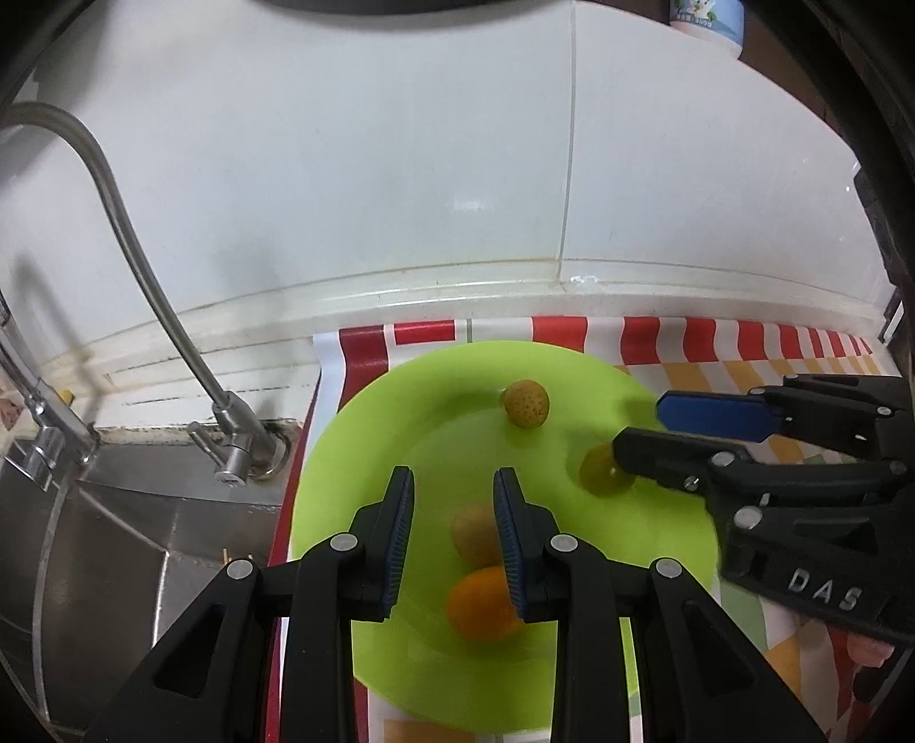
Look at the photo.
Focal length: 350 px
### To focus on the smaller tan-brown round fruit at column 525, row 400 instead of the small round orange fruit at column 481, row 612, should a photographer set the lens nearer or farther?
farther

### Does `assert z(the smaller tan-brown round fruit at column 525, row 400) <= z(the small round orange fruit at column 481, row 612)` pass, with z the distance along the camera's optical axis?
no

